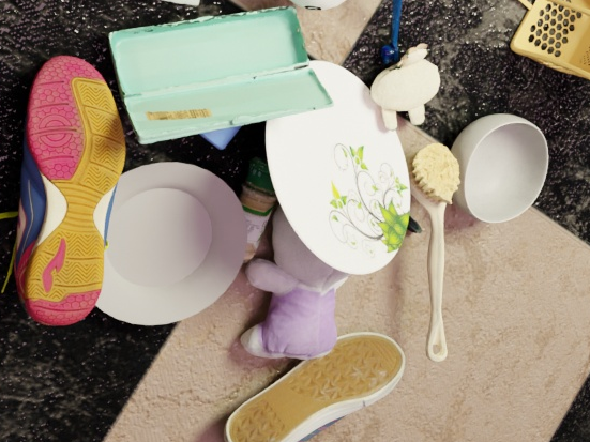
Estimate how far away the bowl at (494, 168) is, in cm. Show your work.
Edges: (500, 113), (500, 223)
Physical size parallel to the image plane ≈ 13.3 cm
Size in pixels = 223 - 113 = 110 px
Focal length ≈ 980 px
Distance from the camera = focal length · physical size / size in pixels = 980 · 13.3 / 110 = 118.5 cm
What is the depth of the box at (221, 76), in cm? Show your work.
Edges: (119, 90), (306, 52)
Physical size parallel to the image plane ≈ 18.1 cm
Size in pixels = √((306 - 119)² + (90 - 52)²) = 191 px
Distance from the camera = focal length · physical size / size in pixels = 980 · 18.1 / 191 = 92.9 cm
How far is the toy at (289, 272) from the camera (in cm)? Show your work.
Edges: (280, 204), (254, 355)
Physical size parallel to the image plane ≈ 16.9 cm
Size in pixels = √((280 - 254)² + (355 - 204)²) = 153 px
Distance from the camera = focal length · physical size / size in pixels = 980 · 16.9 / 153 = 108.2 cm
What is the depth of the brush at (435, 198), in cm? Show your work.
Edges: (427, 144), (446, 357)
Physical size parallel to the image plane ≈ 25.2 cm
Size in pixels = √((446 - 427)² + (357 - 144)²) = 214 px
Distance from the camera = focal length · physical size / size in pixels = 980 · 25.2 / 214 = 115.4 cm
